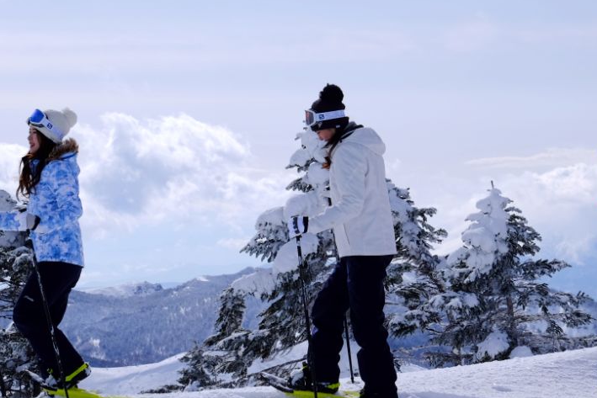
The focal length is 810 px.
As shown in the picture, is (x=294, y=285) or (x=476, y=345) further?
(x=476, y=345)

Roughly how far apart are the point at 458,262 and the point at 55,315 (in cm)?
1781

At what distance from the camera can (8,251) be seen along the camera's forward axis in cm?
2086

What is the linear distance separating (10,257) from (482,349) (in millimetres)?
12706

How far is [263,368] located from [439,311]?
5.38 metres

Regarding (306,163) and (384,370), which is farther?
(306,163)

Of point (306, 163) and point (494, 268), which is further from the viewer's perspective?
point (494, 268)

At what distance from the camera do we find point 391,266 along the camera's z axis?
20551 millimetres

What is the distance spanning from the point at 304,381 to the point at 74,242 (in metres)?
2.44

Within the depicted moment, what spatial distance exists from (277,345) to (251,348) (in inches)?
26.2

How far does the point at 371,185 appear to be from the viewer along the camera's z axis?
6619mm

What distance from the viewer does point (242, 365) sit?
20763 millimetres

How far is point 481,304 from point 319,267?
595 centimetres

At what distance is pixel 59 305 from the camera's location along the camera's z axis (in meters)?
7.10

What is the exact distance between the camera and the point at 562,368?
8792 millimetres

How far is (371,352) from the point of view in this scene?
673cm

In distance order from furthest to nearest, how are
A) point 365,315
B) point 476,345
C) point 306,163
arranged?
point 476,345 → point 306,163 → point 365,315

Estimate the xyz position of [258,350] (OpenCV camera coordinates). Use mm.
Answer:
(-1020, 3790, 20540)

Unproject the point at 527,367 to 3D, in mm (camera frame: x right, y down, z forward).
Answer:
(2442, 1793, 8903)

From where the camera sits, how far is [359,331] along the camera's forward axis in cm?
674

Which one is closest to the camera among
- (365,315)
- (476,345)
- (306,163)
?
(365,315)

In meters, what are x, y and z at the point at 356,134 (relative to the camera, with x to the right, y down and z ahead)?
(0.47, -0.52, 6.57)

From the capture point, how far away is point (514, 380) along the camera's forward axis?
8.47 m
